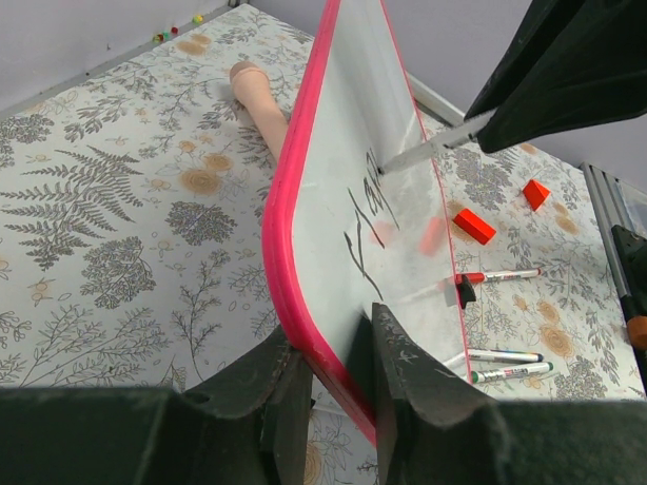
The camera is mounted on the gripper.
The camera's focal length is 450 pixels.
### How far left or right of the fingertips is the marker near [516, 371]? Use m.
right 0.163 metres

### Estimate how far the whiteboard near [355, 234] sits to the left or right of the gripper tips. Use m.
right 0.005 metres

